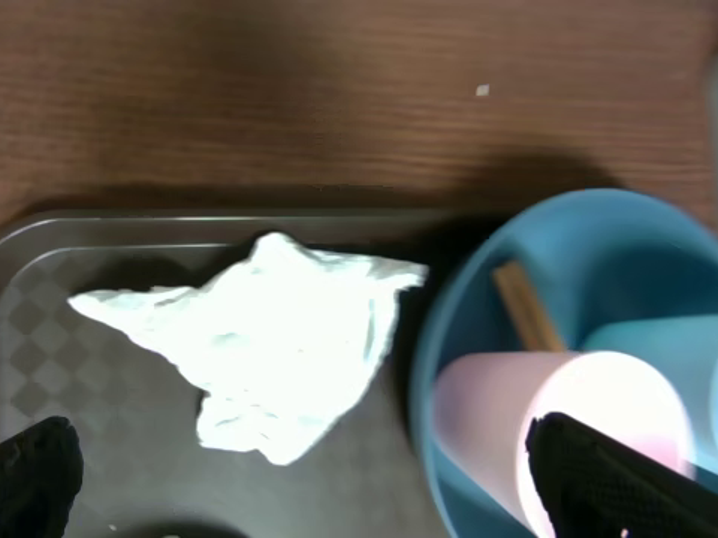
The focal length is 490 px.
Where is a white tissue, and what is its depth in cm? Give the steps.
Location: (272, 336)
Edge pixels: (68, 302), (375, 370)
Span in pixels = √((375 - 68)² + (370 - 302)²) = 314 px
True span ≈ 14.1 cm
Distance from the camera = focal length × true span / span in pixels = 490 × 14.1 / 314 = 22.0 cm
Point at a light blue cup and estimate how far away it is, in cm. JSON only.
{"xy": [711, 351], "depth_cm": 19.8}
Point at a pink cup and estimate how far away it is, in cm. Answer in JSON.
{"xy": [498, 389], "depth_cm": 19.4}
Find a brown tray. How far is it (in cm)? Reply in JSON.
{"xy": [39, 365], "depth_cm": 20.9}
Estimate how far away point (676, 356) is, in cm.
21.0
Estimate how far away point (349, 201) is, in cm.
25.1
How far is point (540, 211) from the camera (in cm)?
22.2
